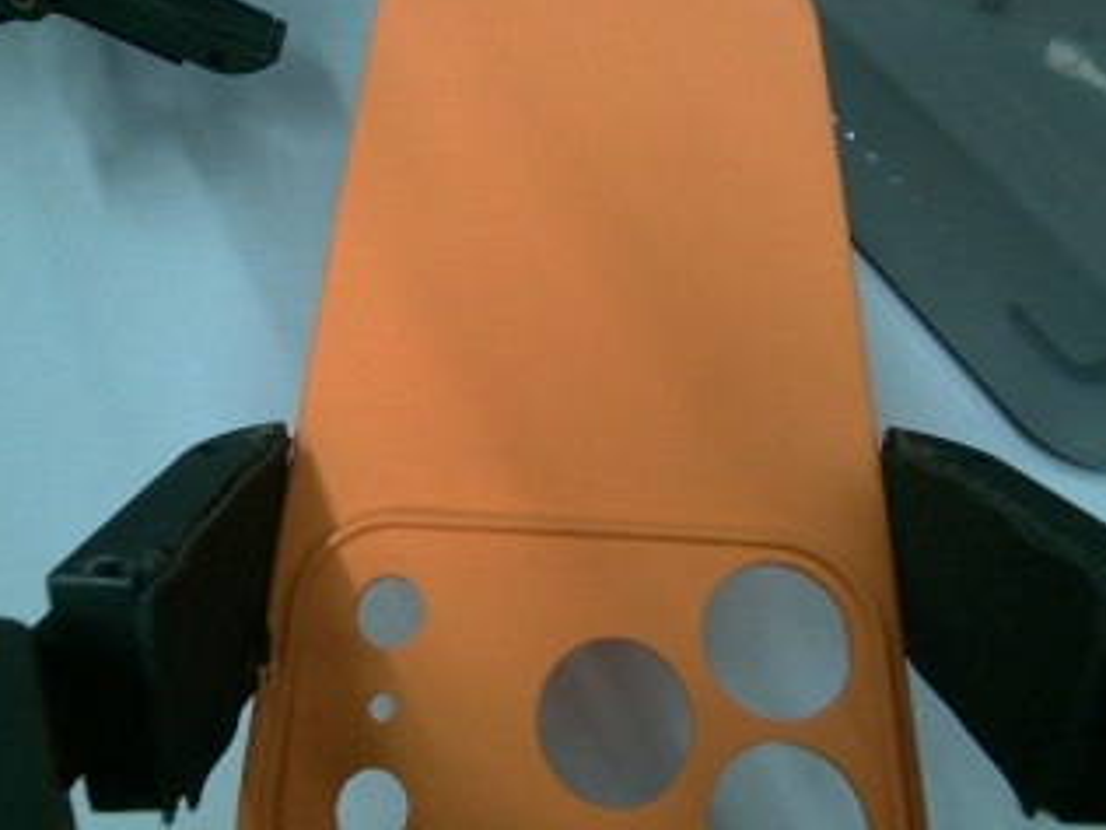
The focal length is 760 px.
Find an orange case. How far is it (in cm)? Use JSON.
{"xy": [589, 422], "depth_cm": 8.6}
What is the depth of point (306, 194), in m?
0.185
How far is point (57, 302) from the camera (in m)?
0.175
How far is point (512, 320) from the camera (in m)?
0.092
